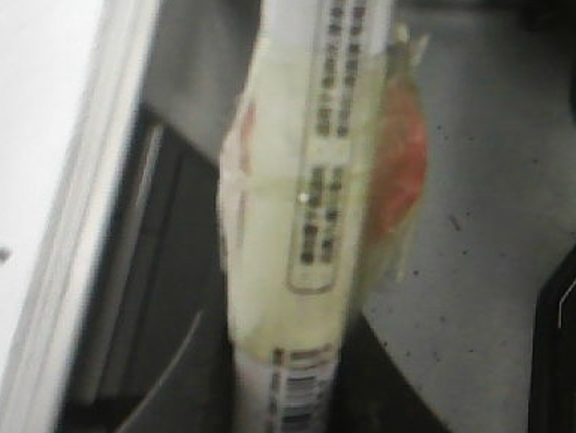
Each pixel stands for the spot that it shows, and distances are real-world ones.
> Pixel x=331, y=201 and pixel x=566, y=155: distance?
102.6cm
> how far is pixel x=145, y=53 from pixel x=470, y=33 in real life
93.5cm
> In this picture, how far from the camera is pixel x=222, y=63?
46.4cm
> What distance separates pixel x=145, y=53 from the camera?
26.9cm
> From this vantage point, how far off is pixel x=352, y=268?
10.0cm
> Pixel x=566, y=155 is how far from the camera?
104.0cm
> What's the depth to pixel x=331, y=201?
9.2cm
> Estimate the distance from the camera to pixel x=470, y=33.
111.5cm
